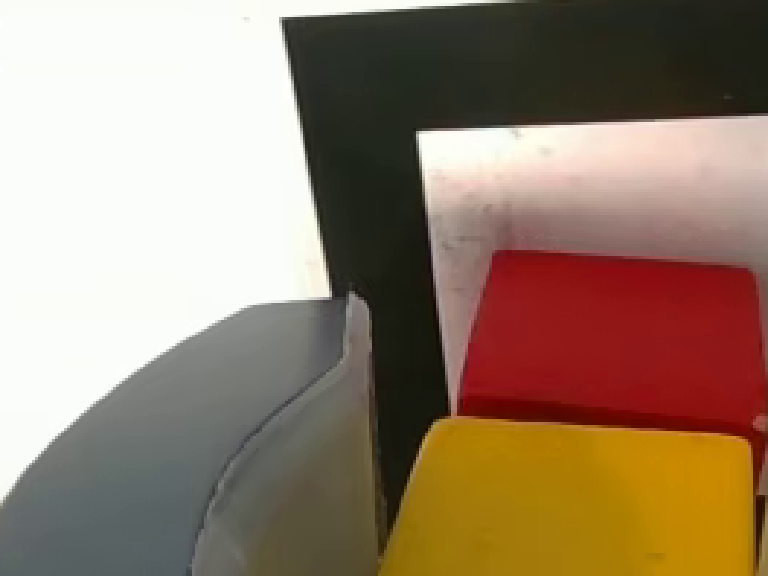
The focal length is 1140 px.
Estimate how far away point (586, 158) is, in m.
0.168
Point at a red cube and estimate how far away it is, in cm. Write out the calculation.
Position in the image: (624, 341)
Edge pixels: (477, 319), (767, 371)
Apparent span = √((767 - 477)² + (371 - 319)²) = 295 px
Physical span ≈ 4.0 cm
Depth = focal length × physical span / apparent span = 1140 × 4.0 / 295 = 15.5 cm
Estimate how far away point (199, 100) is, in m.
0.175
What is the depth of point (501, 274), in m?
0.174
